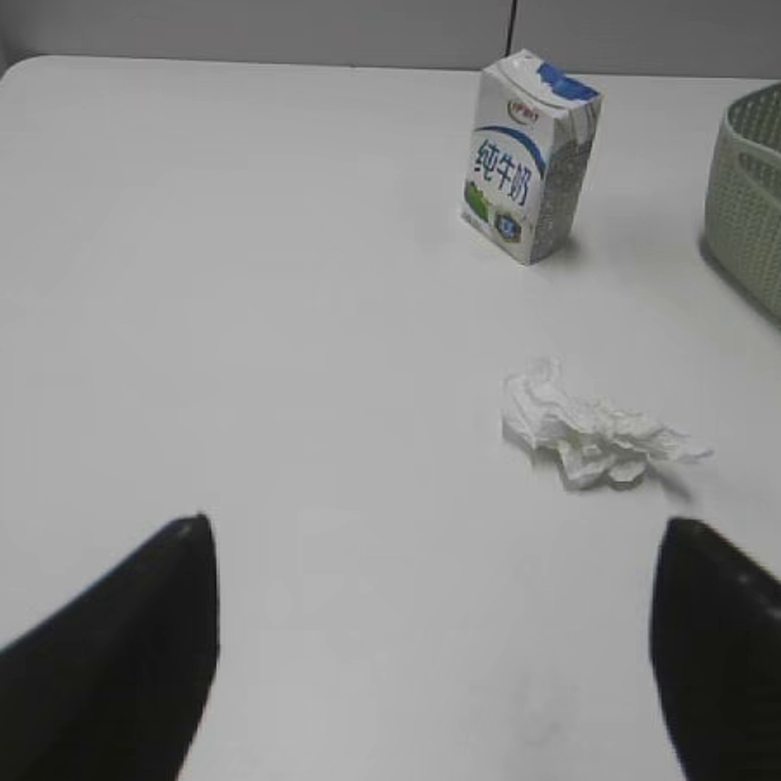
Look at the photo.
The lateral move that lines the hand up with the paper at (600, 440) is 8.1cm right.
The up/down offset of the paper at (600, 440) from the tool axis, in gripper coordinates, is 10.5cm down.
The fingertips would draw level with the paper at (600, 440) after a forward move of 25.0cm.
